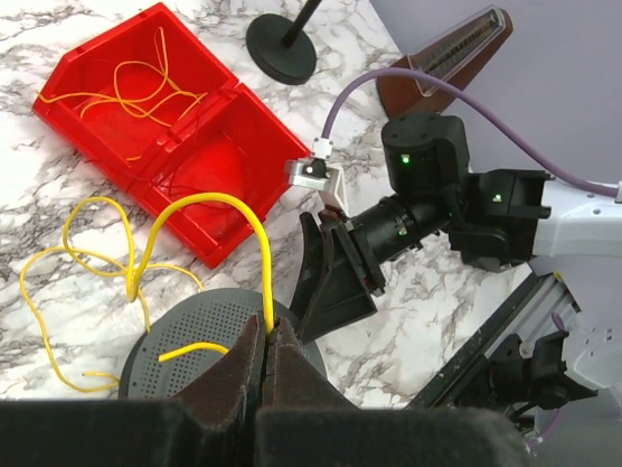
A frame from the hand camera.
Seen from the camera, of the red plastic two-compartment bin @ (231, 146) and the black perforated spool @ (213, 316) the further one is the red plastic two-compartment bin.
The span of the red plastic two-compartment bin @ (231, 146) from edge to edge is 24.0 cm.
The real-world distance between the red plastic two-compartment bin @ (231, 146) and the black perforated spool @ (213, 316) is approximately 24.9 cm.
